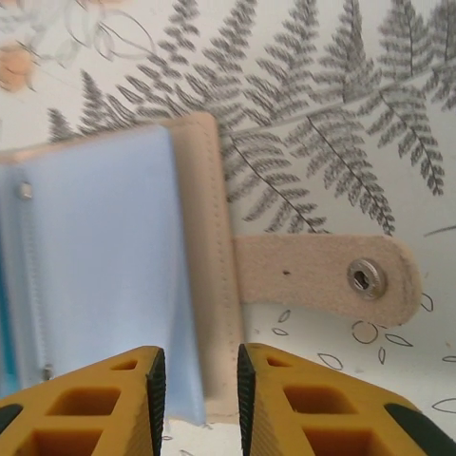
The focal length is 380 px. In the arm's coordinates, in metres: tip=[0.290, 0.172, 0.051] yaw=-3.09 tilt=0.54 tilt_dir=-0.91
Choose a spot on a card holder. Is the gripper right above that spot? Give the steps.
Card holder: pixel (87, 214)
Going straight down, the gripper lands at: (233, 327)
Offset right in the image ≈ -0.052 m
Offset up in the image ≈ 0.038 m
Image right, in the arm's axes = (cos(yaw), sin(yaw)) = (cos(-3.09), sin(-3.09)) = (-0.999, -0.052)
Image up, in the arm's axes = (-sin(yaw), cos(yaw)) = (0.052, -0.999)
Move = offset right · image right + offset up · image up = -0.052 · (-0.999, -0.052) + 0.038 · (0.052, -0.999) = (0.054, -0.035) m
Target = tip + move = (0.290, 0.172) + (0.054, -0.035) = (0.344, 0.137) m
Length of the move = √(0.054² + (-0.035)²) = 0.064 m
Lined up (within 0.02 m)? 0.064 ≥ 0.02, so no
